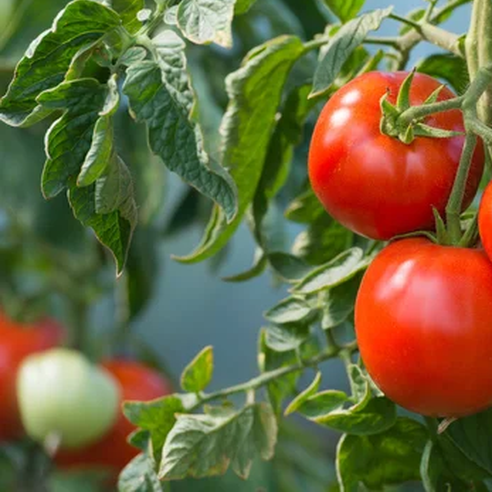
- What's the minimum gripper opening that fits around the green unripe tomato at pixel [65, 399] in metres? Round it.
- 0.06 m.
- Give me the width of the tomato calyx at pixel [413, 116], please. (Unit: metres) Round it.
- 0.03 m.
- I want the one farther from the camera, the tomato calyx at pixel [413, 116] or the green stem at pixel [275, 375].
- The green stem.
- Need the farther of the green unripe tomato at pixel [65, 399] and the green leaf at pixel [250, 129] from the camera.
- The green unripe tomato.
